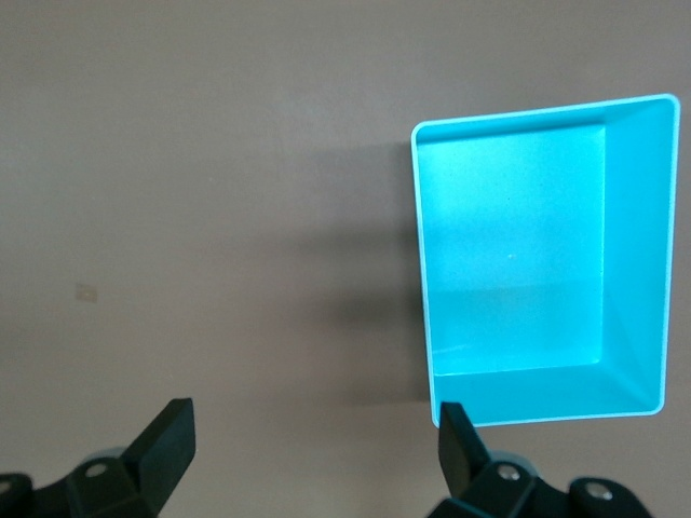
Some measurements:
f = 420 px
### How far back from the lens is the spot at x=286, y=382? [cm] Round it.
56 cm

### How far does the spot at x=54, y=378 lie from the point of view of this shot? [cm] Round it.
57 cm

### Can you tell how far the spot at x=61, y=446 is from the camera? [cm] Round it.
59 cm

### What is the distance between the spot at x=61, y=446 and the spot at x=596, y=220, measured point to point? [cm] Round it.
78 cm

### How distant is the spot at x=450, y=220 from the spot at x=286, y=382? [cm] Round it.
30 cm

